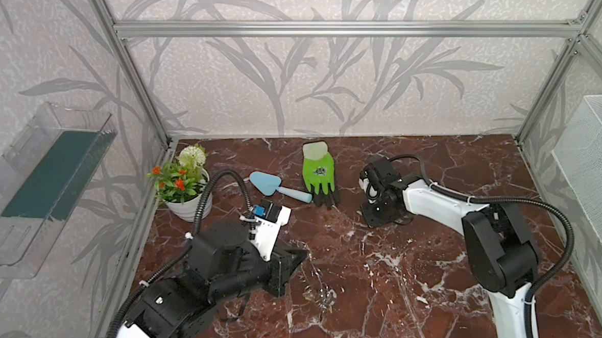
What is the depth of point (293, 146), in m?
1.21
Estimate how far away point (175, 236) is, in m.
1.00
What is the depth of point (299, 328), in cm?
85.2
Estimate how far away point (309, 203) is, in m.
1.06
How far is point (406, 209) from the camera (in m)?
0.76
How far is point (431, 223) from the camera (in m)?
1.04
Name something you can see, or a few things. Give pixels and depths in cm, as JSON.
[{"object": "green work glove", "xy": [318, 165], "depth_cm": 114.6}]
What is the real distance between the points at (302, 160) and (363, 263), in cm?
38.0
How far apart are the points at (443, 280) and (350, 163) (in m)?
0.44
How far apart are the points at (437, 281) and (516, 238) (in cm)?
38.5
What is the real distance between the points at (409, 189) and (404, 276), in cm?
30.0
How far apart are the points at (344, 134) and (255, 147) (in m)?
0.30
